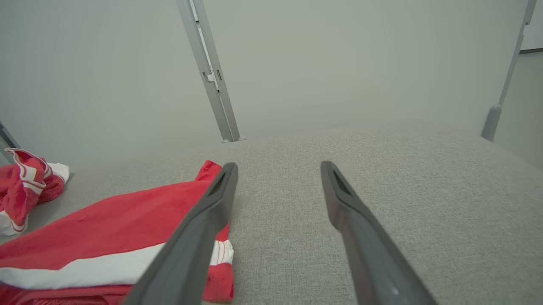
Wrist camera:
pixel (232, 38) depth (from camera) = 676 millimetres.
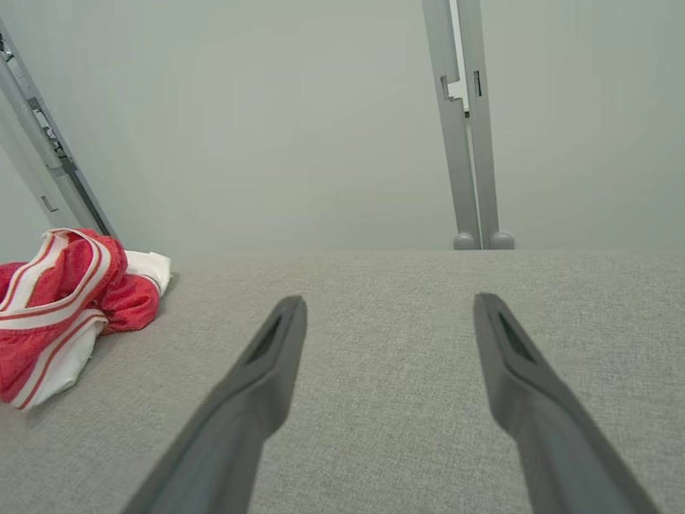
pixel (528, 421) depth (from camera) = 74 millimetres.
